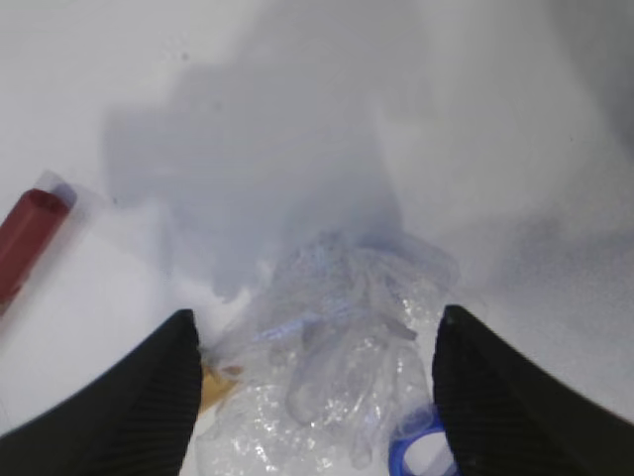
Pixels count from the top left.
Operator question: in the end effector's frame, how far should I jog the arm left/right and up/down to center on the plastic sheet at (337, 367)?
right: 0.007 m, then down: 0.030 m
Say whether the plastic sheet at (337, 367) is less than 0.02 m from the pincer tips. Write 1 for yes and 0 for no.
0
